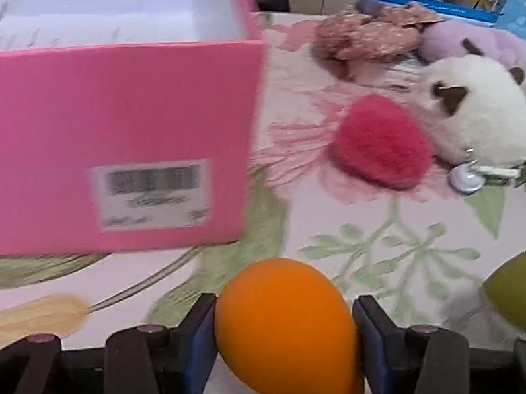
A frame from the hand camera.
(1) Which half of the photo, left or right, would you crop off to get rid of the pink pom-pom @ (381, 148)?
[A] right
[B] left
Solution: [A] right
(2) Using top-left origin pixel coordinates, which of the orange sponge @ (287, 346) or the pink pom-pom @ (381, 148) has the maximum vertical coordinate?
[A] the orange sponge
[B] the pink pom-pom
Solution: [A] the orange sponge
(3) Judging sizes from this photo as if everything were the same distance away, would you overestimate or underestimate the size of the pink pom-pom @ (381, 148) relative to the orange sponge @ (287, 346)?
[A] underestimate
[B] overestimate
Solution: [A] underestimate
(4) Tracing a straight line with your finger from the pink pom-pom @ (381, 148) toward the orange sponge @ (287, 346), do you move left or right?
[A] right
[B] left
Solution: [B] left
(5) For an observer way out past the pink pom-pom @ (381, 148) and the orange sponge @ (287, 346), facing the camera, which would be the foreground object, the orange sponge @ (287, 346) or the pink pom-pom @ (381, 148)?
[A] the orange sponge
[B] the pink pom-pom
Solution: [B] the pink pom-pom
